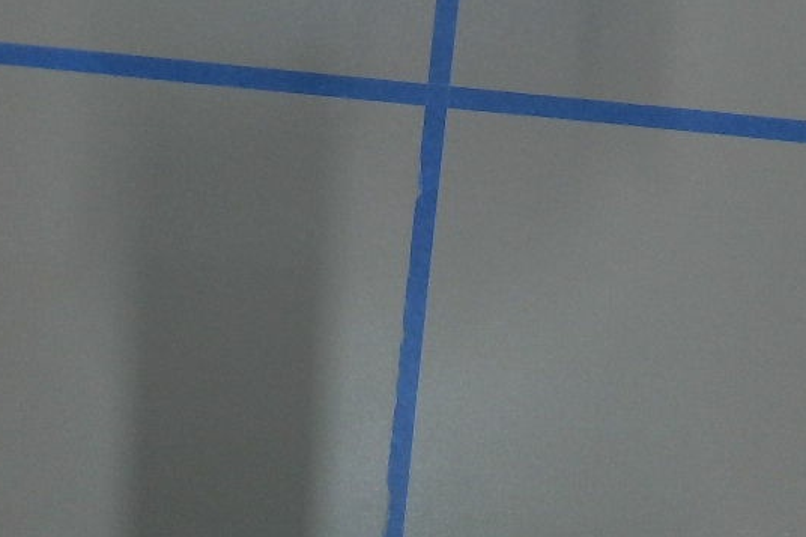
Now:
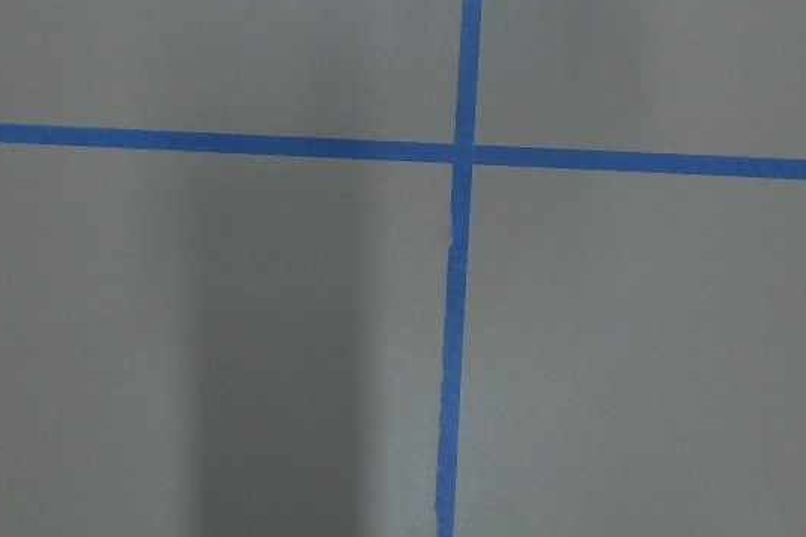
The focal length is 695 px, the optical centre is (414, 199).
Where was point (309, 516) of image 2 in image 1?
[249, 484]
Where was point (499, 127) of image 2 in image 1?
[479, 68]
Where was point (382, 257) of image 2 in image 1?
[341, 207]
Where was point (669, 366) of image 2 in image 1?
[649, 339]
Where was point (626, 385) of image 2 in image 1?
[601, 358]
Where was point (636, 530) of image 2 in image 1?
[602, 512]
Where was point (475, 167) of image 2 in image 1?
[450, 111]
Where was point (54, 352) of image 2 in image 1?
out of view
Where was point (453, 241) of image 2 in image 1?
[421, 192]
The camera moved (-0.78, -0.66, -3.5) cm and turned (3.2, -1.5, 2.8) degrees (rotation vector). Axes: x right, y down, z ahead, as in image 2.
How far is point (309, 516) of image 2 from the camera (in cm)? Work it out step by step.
Match in image 1: (249, 484)
Lens distortion: small
Without the rotation = (249, 484) rotated by (-3.2, 1.5, -2.8) degrees = (280, 536)
Disparity in x = 280 - 309 = -29 px
Pixels from centre = 280 - 414 = -134 px
Depth = (focal length * move right - pixels from centre * move ahead) / disparity = (695 * (-0.78) - (-134) * (-3.5)) / (-29) = (-542.1 - 469) / (-29) = -1011.1 / (-29) = 34.9 cm
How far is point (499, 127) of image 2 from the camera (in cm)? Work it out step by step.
Match in image 1: (479, 68)
Lens distortion: small
Without the rotation = (479, 68) rotated by (-3.2, 1.5, -2.8) degrees = (491, 104)
Disparity in y = 104 - 127 = -23 px
Pixels from centre = 104 - 199 = -95 px
Depth = (focal length * move down - pixels from centre * move ahead) / disparity = (695 * (-0.66) - (-95) * (-3.5)) / (-23) = (-458.7 - 332.5) / (-23) = -791.2 / (-23) = 34.4 cm
